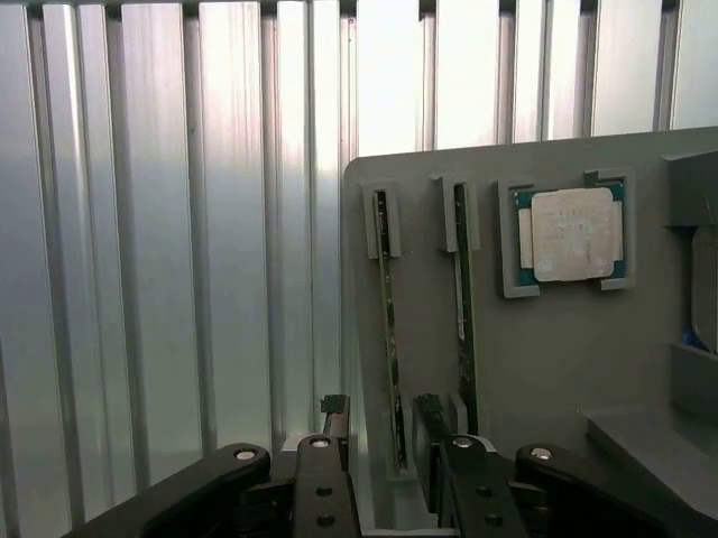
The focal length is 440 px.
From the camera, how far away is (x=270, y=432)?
0.805ft

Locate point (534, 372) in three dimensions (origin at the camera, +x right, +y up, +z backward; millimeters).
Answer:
(92, -51, -229)

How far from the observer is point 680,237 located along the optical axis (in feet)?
0.72

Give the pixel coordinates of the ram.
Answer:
(390, 302)

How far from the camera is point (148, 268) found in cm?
23.8

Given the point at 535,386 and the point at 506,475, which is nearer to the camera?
the point at 506,475

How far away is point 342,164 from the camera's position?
229mm

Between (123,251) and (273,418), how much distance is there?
0.12 metres

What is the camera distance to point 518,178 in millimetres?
213

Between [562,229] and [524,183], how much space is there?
2.8 cm

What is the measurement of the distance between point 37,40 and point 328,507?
276 mm

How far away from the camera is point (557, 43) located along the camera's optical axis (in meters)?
0.22

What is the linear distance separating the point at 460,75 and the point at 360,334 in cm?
14.2

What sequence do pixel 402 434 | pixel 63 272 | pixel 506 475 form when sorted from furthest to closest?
pixel 63 272 → pixel 402 434 → pixel 506 475

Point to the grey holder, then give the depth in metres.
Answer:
[562, 359], 0.228 metres

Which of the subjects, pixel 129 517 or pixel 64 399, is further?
pixel 64 399

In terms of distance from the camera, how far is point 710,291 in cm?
20.4

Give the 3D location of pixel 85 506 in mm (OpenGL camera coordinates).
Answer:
(-158, -134, -253)

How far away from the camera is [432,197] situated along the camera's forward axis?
22.1 centimetres

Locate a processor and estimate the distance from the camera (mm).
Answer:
(576, 233), 209 mm
